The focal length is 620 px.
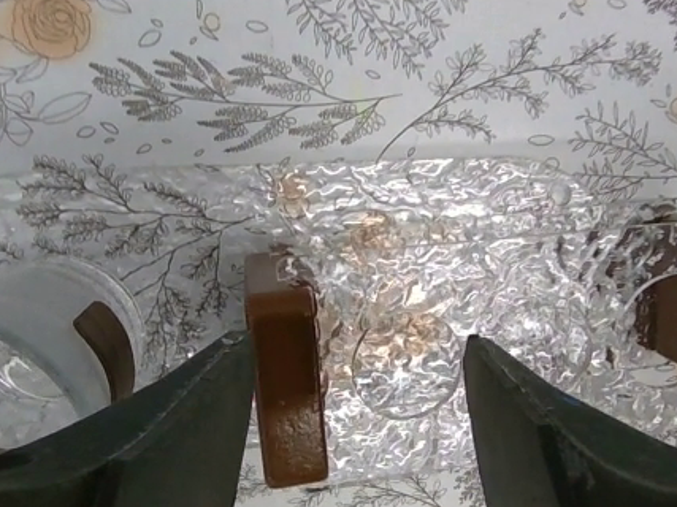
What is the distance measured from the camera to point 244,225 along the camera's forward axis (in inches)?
9.80

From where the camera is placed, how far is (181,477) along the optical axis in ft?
0.305

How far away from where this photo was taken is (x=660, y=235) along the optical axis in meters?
0.200

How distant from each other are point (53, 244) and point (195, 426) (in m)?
0.168

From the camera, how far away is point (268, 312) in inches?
6.72

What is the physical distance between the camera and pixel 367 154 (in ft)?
0.822

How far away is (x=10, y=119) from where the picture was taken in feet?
0.765

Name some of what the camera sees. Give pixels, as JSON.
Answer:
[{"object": "tray", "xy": [504, 252]}]

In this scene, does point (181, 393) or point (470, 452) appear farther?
point (470, 452)

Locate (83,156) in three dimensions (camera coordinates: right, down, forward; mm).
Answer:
(-96, -36, 238)

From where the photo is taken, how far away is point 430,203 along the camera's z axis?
256 mm

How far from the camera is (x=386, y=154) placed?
25.1 cm

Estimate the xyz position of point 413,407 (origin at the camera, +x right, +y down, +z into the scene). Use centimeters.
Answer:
(3.3, 6.8, 27.0)

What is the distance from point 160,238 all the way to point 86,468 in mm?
182

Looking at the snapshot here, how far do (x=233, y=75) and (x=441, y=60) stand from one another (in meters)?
0.081

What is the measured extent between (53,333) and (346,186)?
12.8 centimetres

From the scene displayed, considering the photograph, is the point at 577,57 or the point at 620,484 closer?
the point at 620,484

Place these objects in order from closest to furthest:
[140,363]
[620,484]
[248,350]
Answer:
1. [620,484]
2. [248,350]
3. [140,363]
